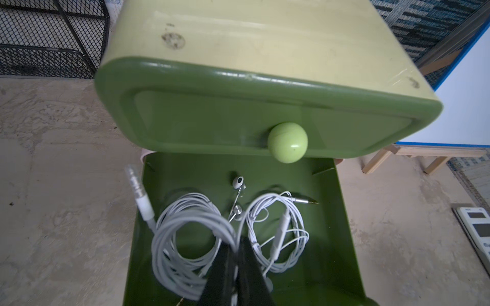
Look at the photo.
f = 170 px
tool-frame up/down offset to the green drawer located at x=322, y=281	Down by 4.3 in.
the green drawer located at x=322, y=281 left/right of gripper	Right.
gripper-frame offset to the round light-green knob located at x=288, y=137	Right by 1.1 in / up by 2.0 in / forward by 1.1 in.
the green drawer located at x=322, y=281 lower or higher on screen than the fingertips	Lower.
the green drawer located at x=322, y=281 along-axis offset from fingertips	1.6 in.
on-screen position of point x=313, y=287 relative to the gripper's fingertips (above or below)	Below.
